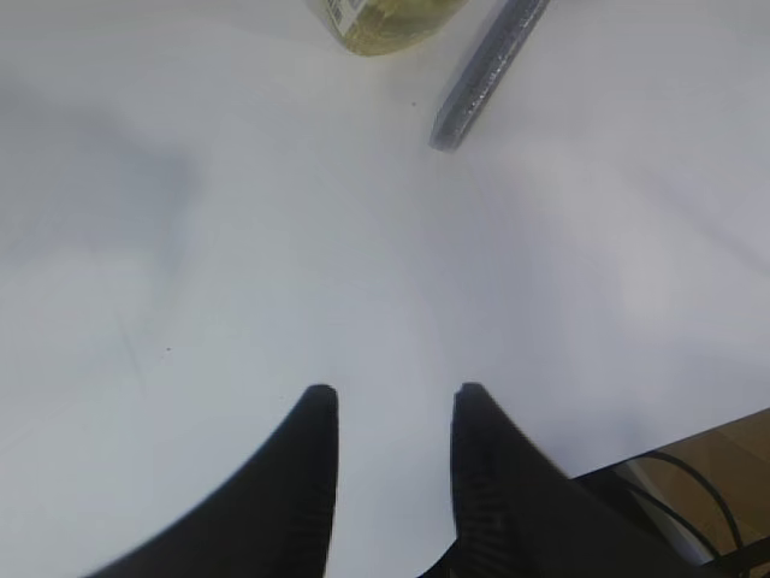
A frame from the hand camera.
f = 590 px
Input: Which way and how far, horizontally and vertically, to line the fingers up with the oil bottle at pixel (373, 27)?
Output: 0.9 cm to the left; 7.8 cm up.
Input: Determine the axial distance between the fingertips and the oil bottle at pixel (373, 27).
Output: ~18.8 cm.
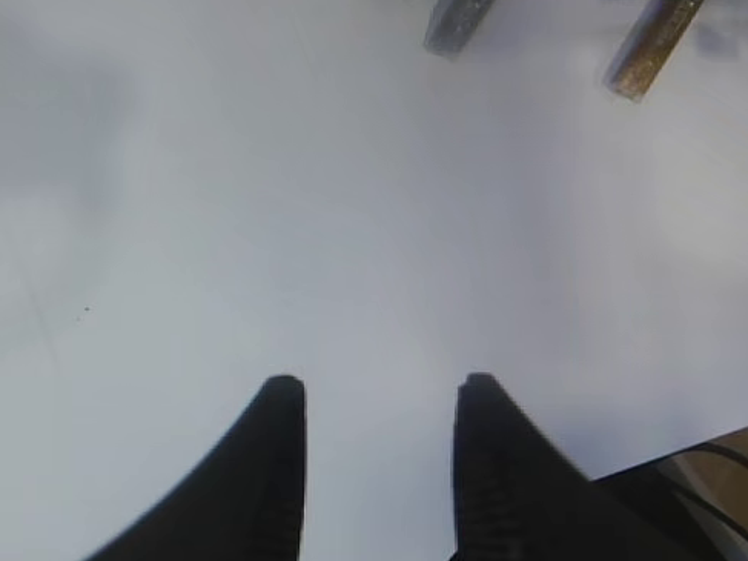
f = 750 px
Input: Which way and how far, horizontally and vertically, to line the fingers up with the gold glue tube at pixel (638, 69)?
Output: 11.4 cm to the right; 1.8 cm up.
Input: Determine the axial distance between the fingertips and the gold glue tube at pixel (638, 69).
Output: ~23.3 cm.
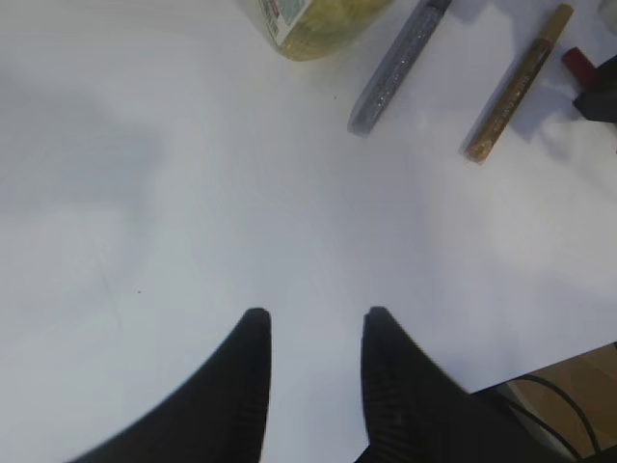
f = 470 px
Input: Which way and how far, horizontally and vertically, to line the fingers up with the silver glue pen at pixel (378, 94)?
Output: 4.2 cm to the right; 3.5 cm up.
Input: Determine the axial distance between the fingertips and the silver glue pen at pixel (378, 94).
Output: ~22.1 cm.
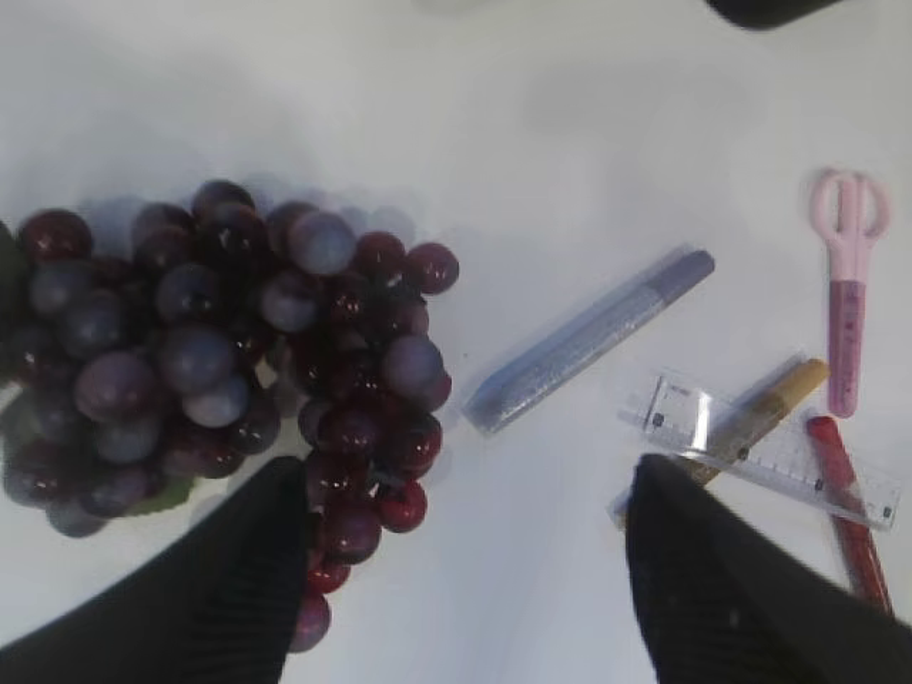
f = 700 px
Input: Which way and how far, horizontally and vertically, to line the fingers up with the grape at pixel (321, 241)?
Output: 3.9 cm to the left; 2.5 cm up.
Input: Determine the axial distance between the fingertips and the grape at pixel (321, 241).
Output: ~8.2 cm.
